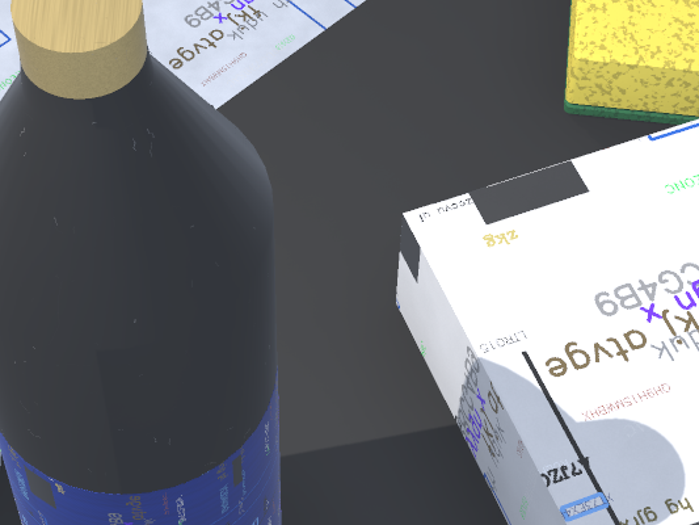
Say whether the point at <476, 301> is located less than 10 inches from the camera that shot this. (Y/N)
N
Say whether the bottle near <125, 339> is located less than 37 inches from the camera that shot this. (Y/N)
Y
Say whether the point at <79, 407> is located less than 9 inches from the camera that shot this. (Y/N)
N
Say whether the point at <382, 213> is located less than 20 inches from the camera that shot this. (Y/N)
N
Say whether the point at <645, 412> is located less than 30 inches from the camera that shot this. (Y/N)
Y
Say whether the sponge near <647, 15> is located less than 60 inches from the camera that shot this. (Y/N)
Y
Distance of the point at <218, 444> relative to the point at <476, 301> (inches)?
~7.1 inches
